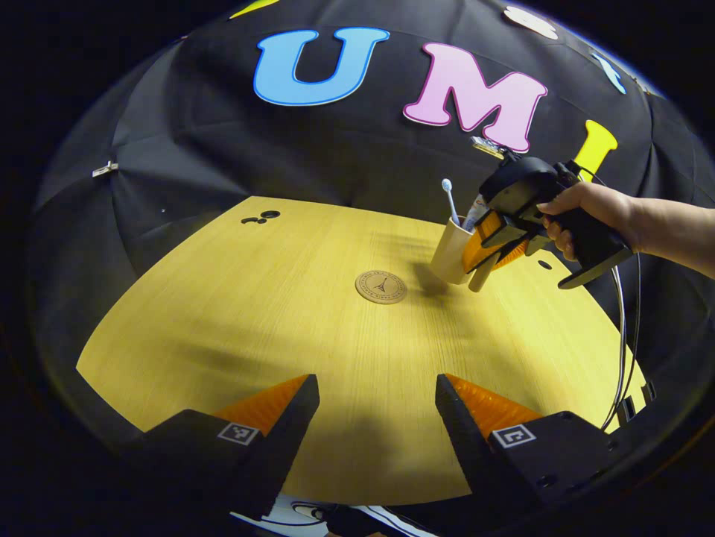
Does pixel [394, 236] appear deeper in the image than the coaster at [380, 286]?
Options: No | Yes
Yes
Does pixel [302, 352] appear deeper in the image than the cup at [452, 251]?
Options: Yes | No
No
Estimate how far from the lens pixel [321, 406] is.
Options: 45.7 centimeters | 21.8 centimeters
21.8 centimeters
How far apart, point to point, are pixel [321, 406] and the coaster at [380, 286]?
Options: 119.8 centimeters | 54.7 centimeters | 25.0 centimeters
25.0 centimeters
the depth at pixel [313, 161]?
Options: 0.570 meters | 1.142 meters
0.570 meters
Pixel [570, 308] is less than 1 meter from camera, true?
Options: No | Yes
Yes
